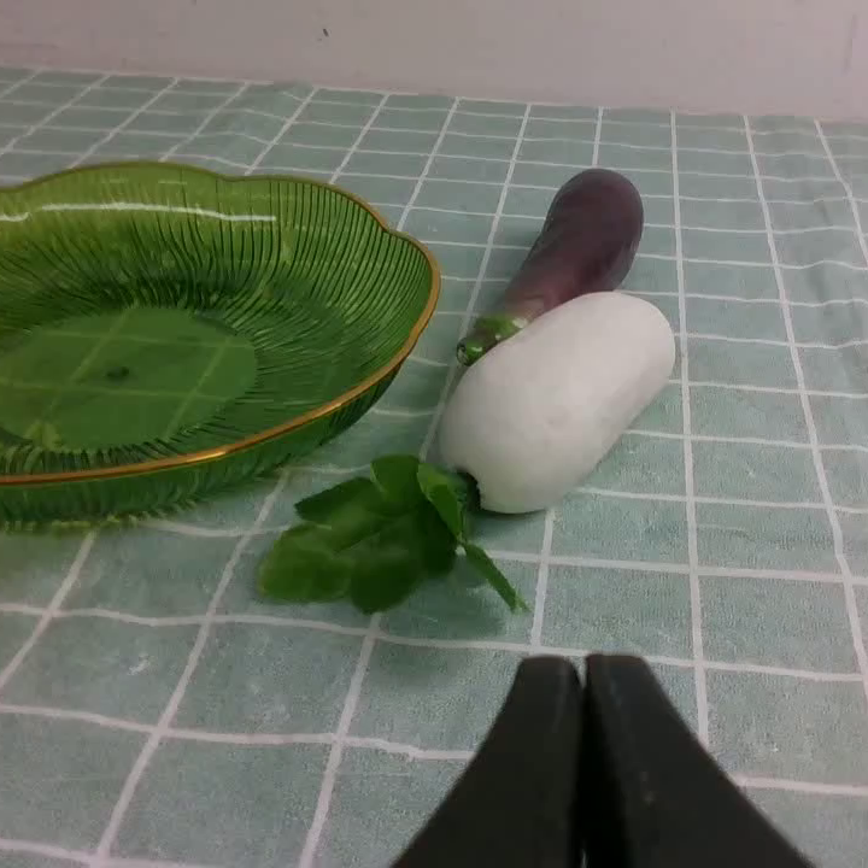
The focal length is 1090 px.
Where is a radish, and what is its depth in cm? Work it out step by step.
Pixel: (553, 393)
Opposite edges: (510, 338), (607, 451)
Span in pixels = sqrt((607 - 510)^2 + (451 - 338)^2) = 149 px
Physical span: about 5.1 cm
Distance from the camera = focal length * physical span / span in pixels = 1090 * 5.1 / 149 = 37.3 cm
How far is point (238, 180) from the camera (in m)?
0.509
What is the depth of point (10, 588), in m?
0.332
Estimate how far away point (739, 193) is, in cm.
61.8
